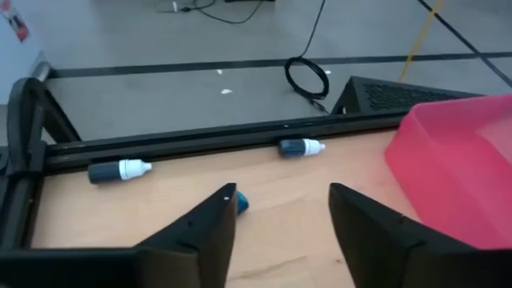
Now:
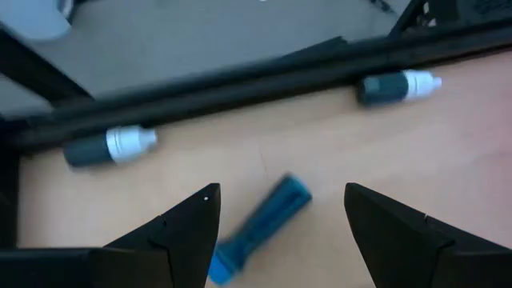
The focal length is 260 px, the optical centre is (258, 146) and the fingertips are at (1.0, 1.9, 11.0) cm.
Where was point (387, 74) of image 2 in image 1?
[295, 139]
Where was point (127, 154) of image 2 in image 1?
[131, 176]
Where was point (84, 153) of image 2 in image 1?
[102, 172]
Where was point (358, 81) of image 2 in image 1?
[278, 142]
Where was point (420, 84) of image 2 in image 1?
[312, 147]
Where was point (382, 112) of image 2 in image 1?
[291, 162]
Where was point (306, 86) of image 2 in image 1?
[247, 143]
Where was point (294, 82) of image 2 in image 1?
[240, 139]
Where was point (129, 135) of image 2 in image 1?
[134, 164]
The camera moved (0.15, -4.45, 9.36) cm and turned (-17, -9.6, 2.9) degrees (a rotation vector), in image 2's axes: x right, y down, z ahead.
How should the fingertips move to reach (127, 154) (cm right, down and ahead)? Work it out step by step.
Match in image 1: (131, 176)
Lens distortion: small
With the camera's turn undone = (131, 176) rotated by (17, 9.6, -2.9) degrees = (181, 104)
Disparity in x = 181 − 127 = 54 px
Pixels from centre = 181 − 258 = -77 px
Depth = (focal length × move right − pixels from centre × move ahead) / disparity = (260 × 0.15 − (-77) × 9.36) / 54 = (39 − (-720.72)) / 54 = 759.72 / 54 = 14.1 cm
Right of the camera = (x − centre x) × depth / focal length = (127 − 258) × 14.1 / 260 = -7.1 cm
Down from the camera = (y − centre y) × depth / focal length = (154 − 146) × 14.1 / 260 = 0.4 cm
Offset = (right, down, depth) − fingertips = (-7.1, 0.4, 14.1) − (1.0, 1.9, 11.0) = (-8.1, -1.5, 3.1) cm
Between the fingers? no
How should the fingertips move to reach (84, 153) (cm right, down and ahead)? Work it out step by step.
Match in image 1: (102, 172)
Lens distortion: small
With the camera's turn undone = (102, 172) rotated by (17, 9.6, -2.9) degrees = (155, 101)
Disparity in x = 155 − 84 = 71 px
Pixels from centre = 155 − 258 = -103 px
Depth = (focal length × move right − pixels from centre × move ahead) / disparity = (260 × 0.15 − (-103) × 9.36) / 71 = (39 − (-964.08)) / 71 = 1003.08 / 71 = 14.1 cm
Right of the camera = (x − centre x) × depth / focal length = (84 − 258) × 14.1 / 260 = -9.4 cm
Down from the camera = (y − centre y) × depth / focal length = (153 − 146) × 14.1 / 260 = 0.4 cm
Offset = (right, down, depth) − fingertips = (-9.4, 0.4, 14.1) − (1.0, 1.9, 11.0) = (-10.4, -1.5, 3.1) cm
Between the fingers? no
